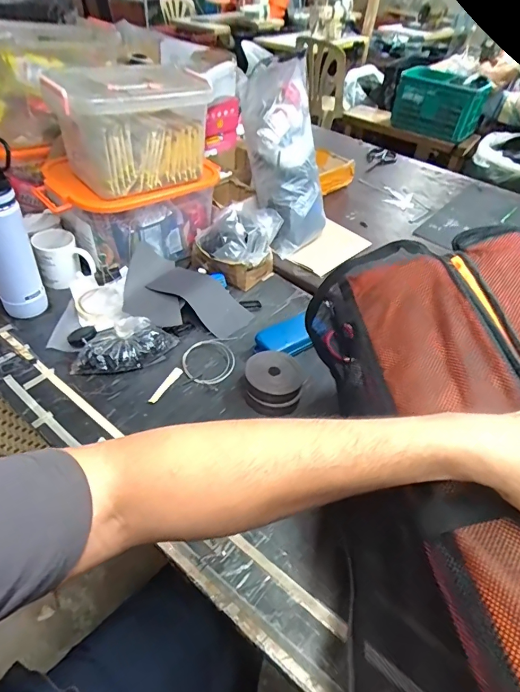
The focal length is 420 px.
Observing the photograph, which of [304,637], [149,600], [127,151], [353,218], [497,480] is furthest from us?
[353,218]

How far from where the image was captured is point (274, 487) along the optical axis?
283 mm

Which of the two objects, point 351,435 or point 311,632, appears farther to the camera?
point 311,632

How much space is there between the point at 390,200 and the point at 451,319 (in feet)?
3.420

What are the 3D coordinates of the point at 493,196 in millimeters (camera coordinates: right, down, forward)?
(754, -485, 1344)

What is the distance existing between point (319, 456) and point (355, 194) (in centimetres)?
123.0

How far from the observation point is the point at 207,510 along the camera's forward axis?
0.934 feet

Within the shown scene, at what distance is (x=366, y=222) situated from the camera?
3.829ft

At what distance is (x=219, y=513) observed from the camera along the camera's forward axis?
287 millimetres

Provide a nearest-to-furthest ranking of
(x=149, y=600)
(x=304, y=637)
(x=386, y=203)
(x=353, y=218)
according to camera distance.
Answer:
1. (x=304, y=637)
2. (x=149, y=600)
3. (x=353, y=218)
4. (x=386, y=203)

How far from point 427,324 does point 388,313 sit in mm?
49

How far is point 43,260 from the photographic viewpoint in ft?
2.702

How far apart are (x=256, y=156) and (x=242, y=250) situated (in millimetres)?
264

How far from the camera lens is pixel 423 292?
0.444 metres

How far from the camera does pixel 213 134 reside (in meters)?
1.178

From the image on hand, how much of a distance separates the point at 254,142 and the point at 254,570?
2.912 ft

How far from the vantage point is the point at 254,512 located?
0.291 m

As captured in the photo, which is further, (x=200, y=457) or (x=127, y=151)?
(x=127, y=151)

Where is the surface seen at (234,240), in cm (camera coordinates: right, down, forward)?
(-5.5, -22.4, 88.4)

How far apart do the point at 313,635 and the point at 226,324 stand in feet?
1.758

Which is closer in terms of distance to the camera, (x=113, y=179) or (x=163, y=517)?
(x=163, y=517)

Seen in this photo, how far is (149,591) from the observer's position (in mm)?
552

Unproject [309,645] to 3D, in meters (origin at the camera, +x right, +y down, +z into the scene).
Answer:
(0.055, 0.335, 0.463)
